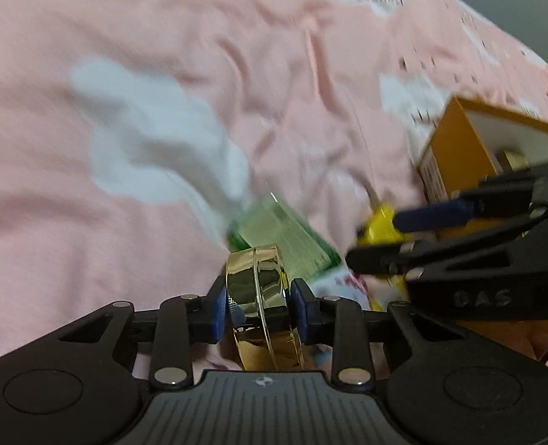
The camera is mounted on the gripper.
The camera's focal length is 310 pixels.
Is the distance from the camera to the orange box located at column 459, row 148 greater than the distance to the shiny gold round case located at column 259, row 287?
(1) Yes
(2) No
1
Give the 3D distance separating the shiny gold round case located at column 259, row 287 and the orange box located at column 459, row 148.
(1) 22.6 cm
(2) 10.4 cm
1
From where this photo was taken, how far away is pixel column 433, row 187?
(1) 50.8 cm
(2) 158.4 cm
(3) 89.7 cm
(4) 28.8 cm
4
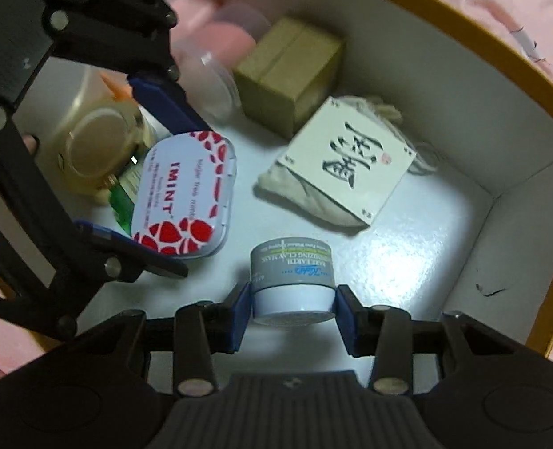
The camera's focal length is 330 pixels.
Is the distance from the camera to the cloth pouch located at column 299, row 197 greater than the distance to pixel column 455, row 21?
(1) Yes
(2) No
1
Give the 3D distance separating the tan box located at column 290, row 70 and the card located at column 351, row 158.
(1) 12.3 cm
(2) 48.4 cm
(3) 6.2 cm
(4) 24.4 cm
3
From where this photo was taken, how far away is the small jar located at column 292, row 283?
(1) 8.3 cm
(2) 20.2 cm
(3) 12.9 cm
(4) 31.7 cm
3
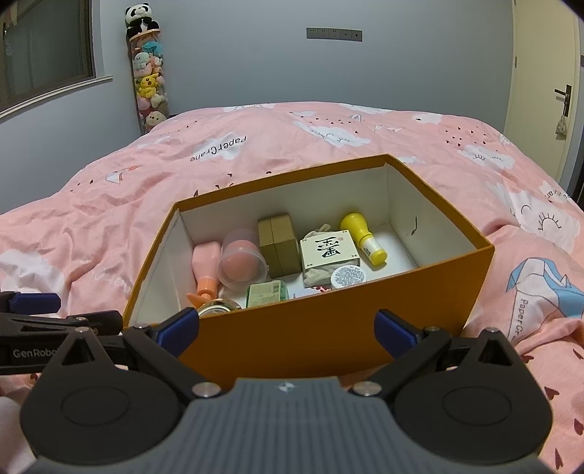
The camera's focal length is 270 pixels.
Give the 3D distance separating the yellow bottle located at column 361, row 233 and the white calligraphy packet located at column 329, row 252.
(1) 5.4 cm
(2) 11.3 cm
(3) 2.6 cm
1
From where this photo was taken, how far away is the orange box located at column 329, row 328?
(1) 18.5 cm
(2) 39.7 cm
1
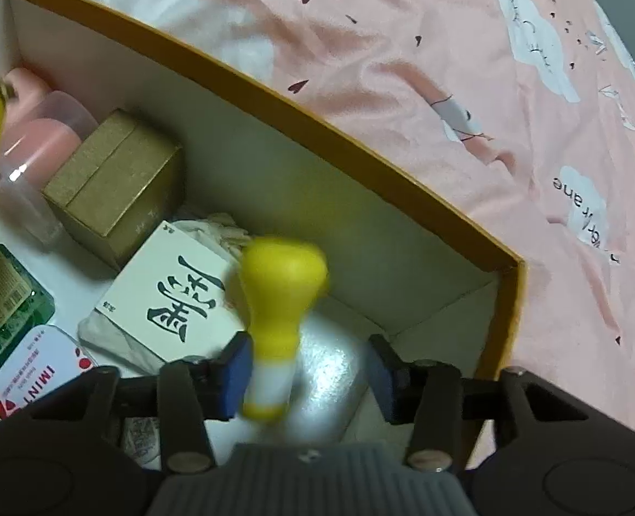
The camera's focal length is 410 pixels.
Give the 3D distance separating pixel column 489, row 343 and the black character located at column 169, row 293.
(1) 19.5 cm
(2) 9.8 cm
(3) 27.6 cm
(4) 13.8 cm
4
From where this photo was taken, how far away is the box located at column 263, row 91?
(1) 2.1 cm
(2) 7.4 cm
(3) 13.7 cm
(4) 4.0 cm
3
